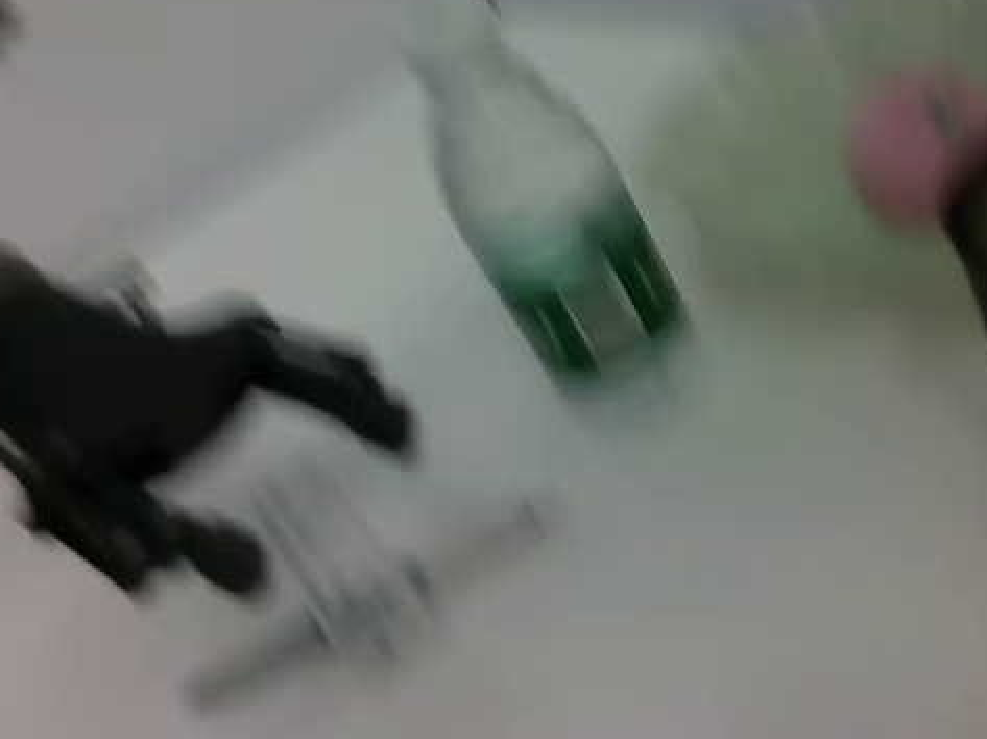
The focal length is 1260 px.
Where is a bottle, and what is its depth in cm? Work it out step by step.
Pixel: (556, 239)
Endpoints: (460, 230), (603, 148)
Size in the image = √((603 - 460)² + (230 - 148)²) = 165 px
Physical size ≈ 5.7 cm
Distance from the camera = focal length × physical size / size in the image = 1260 × 5.7 / 165 = 43.5 cm
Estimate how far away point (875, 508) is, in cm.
41.1
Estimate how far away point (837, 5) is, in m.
0.655
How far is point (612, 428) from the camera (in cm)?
50.8
